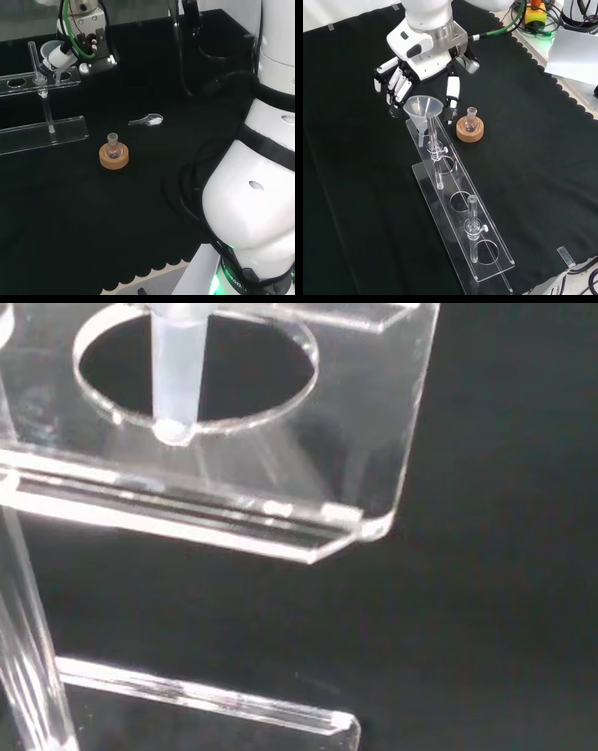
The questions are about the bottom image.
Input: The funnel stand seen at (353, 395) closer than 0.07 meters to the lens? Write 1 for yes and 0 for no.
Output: 0
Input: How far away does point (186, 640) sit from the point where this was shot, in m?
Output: 0.348 meters.
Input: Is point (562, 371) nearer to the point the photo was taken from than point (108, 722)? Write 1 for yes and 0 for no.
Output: 0
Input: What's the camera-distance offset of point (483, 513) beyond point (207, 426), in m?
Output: 0.266 meters.
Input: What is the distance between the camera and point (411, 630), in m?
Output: 0.358 meters.
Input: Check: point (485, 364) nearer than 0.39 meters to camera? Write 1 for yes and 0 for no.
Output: 0
